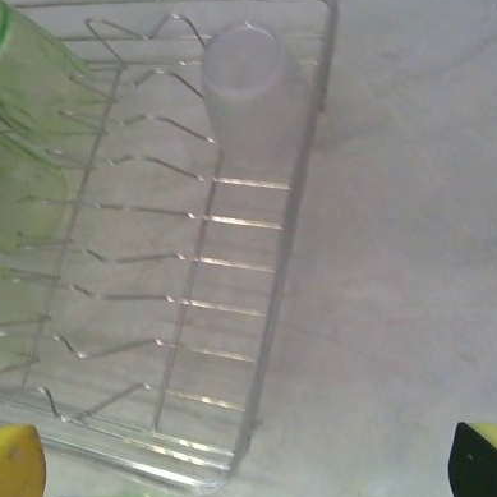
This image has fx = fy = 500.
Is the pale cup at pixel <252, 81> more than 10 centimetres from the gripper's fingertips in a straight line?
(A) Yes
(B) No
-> (A) Yes
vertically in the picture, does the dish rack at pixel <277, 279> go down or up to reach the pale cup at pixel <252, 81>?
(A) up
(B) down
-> (A) up
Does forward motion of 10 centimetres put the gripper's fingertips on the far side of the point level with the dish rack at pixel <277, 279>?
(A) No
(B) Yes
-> (A) No
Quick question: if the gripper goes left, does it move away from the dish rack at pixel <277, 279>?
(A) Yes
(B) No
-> (A) Yes
